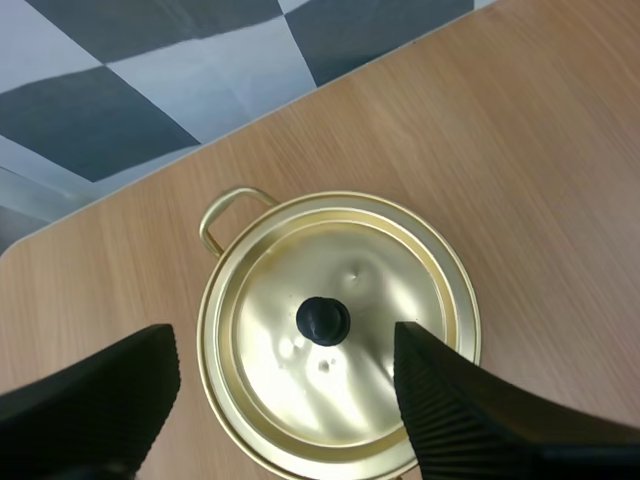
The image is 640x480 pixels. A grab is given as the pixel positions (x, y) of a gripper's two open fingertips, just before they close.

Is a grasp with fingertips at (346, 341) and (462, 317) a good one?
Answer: No

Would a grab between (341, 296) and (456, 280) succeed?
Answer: No

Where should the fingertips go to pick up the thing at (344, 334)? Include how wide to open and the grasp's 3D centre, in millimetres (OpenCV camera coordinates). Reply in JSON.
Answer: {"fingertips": [[276, 323], [391, 327]], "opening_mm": 70, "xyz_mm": [3, 51, 230]}

